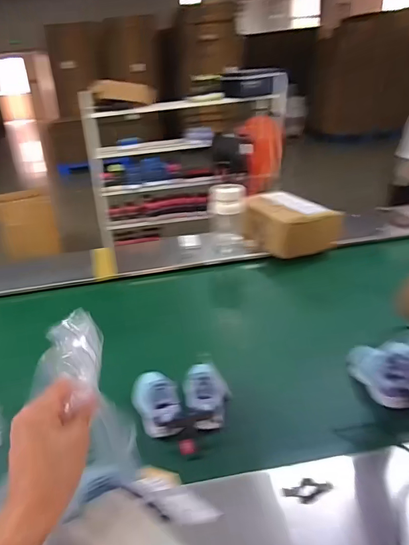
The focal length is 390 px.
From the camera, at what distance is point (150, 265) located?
2.183 m

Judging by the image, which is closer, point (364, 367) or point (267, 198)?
point (364, 367)

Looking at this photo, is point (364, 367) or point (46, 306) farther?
point (46, 306)

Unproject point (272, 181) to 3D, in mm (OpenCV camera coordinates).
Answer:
(374, -514, 2350)

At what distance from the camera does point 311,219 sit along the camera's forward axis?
1224 mm

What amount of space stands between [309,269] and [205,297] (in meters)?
0.332

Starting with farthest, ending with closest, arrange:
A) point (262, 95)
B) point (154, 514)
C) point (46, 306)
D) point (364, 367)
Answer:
point (262, 95) > point (46, 306) > point (364, 367) > point (154, 514)

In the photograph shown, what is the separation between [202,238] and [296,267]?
0.319 metres

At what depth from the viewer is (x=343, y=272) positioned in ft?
3.579

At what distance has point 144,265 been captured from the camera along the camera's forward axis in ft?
7.191

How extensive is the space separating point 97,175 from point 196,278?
1.386 m

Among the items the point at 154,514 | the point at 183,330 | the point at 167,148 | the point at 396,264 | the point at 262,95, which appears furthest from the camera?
the point at 167,148

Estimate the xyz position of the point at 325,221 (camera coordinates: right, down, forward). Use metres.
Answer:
(0.338, -0.142, 1.191)

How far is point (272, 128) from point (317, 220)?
126.9cm

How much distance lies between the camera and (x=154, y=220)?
8.222 ft

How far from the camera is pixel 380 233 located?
1.414 metres

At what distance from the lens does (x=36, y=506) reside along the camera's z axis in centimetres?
26.3

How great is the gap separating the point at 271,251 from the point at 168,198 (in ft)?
4.378

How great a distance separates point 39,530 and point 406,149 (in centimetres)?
198.9

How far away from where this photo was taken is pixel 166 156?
254.0 cm

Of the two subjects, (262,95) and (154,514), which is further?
(262,95)

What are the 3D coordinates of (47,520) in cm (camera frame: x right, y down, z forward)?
(-11.8, 18.8, 26.3)

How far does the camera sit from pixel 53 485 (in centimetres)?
27.5
